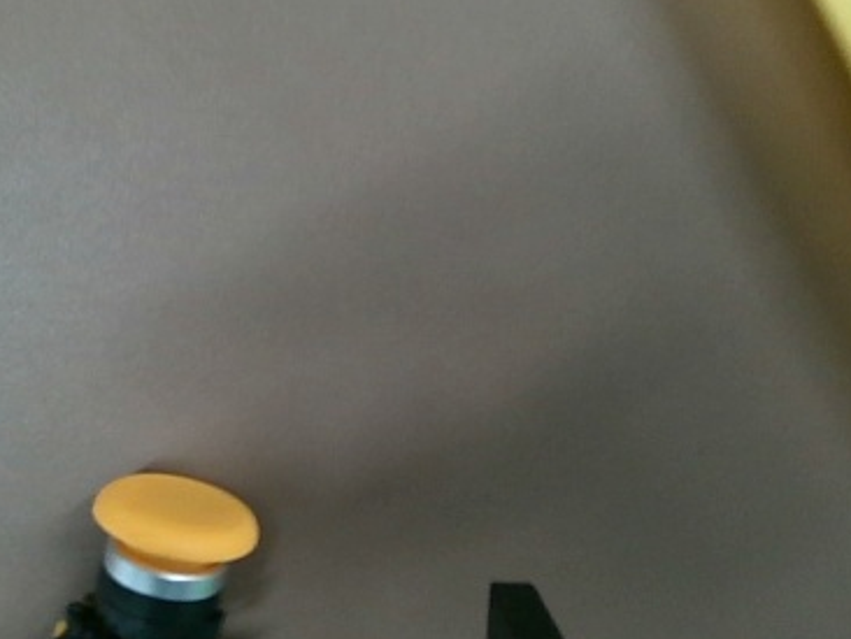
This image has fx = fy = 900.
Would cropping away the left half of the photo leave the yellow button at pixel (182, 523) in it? no
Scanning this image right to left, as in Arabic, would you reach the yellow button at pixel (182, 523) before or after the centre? after
